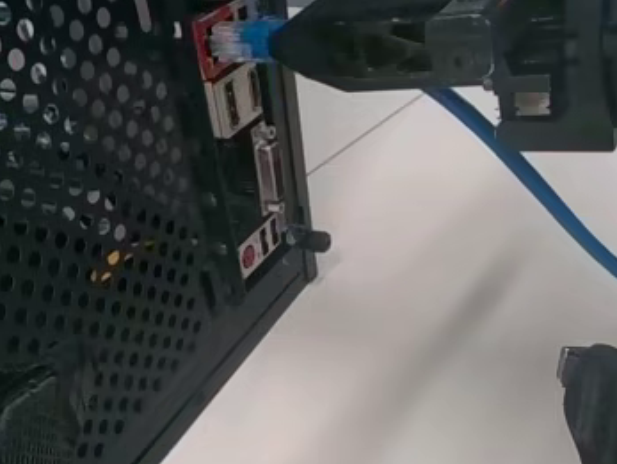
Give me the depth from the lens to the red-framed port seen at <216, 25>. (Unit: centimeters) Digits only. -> 23.8
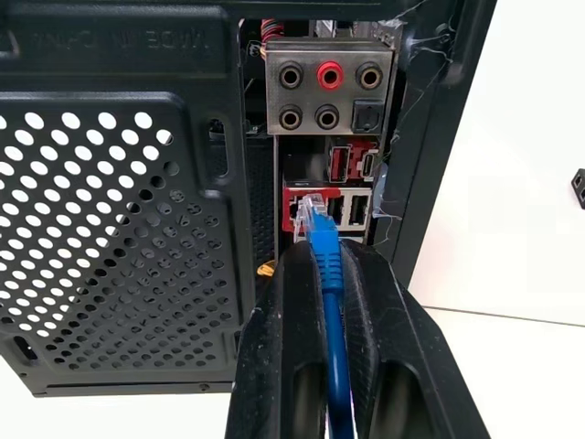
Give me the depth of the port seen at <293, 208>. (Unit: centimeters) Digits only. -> 13.6
